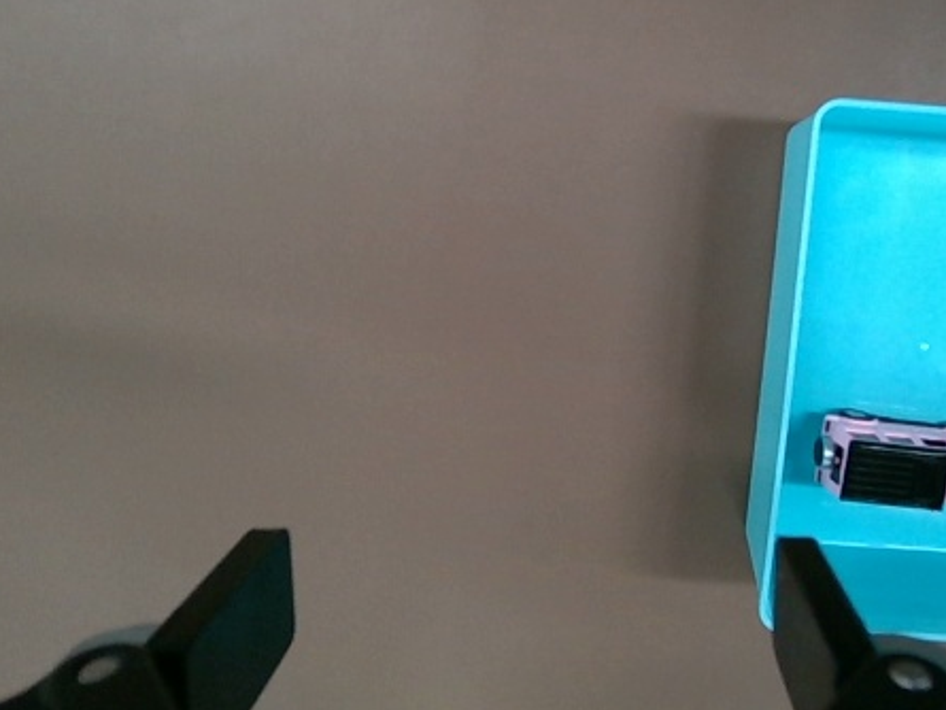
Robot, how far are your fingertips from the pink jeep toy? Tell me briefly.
43.3 cm in a straight line.
